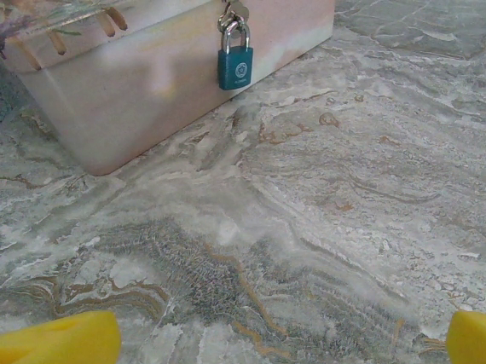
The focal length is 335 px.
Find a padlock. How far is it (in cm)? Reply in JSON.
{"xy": [235, 64], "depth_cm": 22.4}
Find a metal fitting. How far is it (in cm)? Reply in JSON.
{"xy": [232, 15], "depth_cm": 20.7}
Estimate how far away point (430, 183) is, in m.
0.196
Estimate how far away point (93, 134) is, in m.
0.188
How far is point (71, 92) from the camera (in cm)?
16.7
